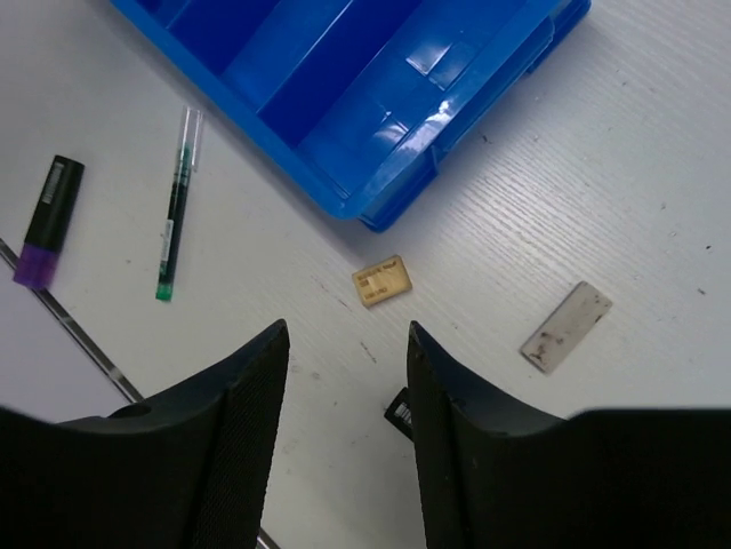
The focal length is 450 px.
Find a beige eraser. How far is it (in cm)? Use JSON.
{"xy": [383, 283], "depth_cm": 28.0}
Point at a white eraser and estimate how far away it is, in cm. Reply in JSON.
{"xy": [565, 327], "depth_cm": 25.4}
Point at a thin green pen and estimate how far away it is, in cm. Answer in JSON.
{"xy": [175, 206], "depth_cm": 32.5}
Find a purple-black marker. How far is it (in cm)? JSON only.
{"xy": [49, 221], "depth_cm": 34.4}
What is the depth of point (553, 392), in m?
0.265
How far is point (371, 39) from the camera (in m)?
0.277
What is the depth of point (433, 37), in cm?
28.5
